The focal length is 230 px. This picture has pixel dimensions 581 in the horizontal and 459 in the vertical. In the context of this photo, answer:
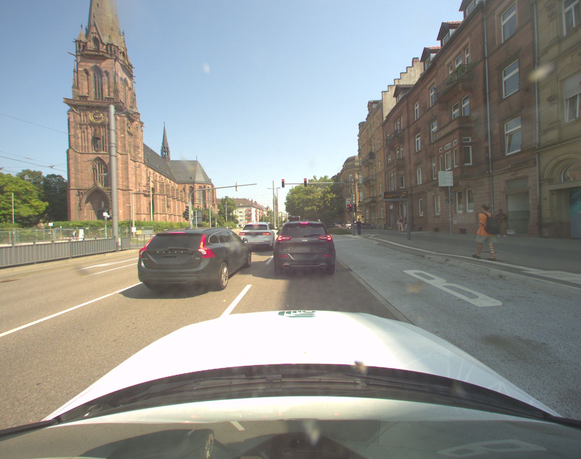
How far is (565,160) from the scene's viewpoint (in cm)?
1133

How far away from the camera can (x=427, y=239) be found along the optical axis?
15.1 meters

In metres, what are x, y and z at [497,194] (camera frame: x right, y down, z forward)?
(13.87, -2.29, 15.18)

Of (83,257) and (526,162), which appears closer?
(83,257)

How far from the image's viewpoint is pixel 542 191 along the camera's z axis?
40.5 feet

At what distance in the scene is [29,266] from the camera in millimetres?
9431

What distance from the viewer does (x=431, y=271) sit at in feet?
21.3

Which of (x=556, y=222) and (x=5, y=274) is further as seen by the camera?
(x=556, y=222)

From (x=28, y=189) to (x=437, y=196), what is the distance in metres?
67.9

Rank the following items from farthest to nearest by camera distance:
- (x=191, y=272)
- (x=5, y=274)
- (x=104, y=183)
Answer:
(x=104, y=183), (x=5, y=274), (x=191, y=272)

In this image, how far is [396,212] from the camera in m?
30.7

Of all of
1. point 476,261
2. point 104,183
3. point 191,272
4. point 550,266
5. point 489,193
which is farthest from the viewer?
point 104,183

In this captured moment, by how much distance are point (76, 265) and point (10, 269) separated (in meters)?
2.10

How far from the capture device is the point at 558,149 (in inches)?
451

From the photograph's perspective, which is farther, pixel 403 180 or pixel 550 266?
pixel 403 180

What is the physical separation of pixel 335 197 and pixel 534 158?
5473cm

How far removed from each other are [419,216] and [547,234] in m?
13.1

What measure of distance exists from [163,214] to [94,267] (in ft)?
220

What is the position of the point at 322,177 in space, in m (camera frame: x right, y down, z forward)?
(9.73, -15.16, 68.08)

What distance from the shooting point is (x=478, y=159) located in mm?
16270

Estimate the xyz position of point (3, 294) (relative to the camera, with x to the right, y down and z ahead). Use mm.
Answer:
(-7314, 1631, 6077)

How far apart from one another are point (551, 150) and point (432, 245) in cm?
787

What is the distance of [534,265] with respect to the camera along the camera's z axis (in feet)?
19.4
